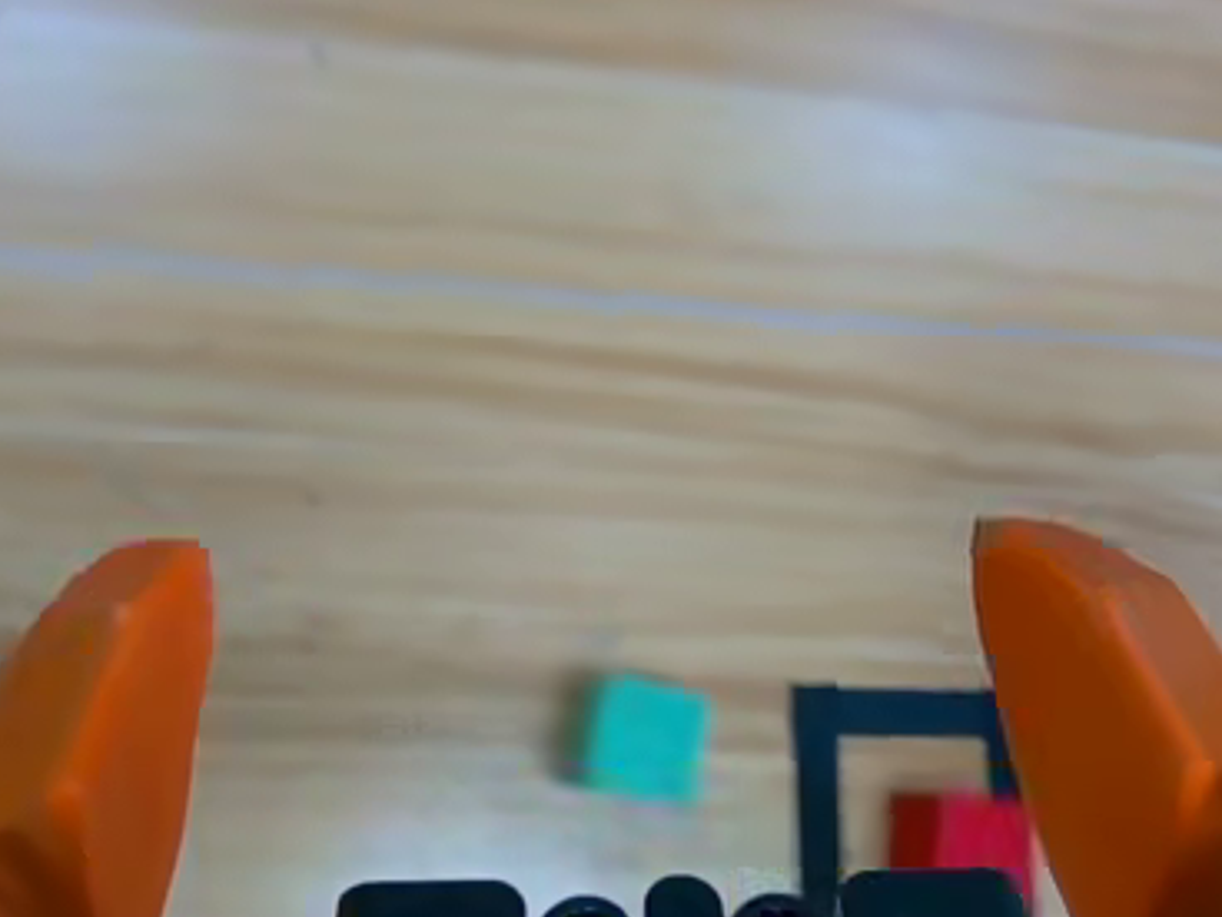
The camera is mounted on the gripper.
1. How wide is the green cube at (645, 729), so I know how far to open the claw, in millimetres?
42 millimetres
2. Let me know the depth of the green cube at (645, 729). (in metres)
0.455 metres or so.
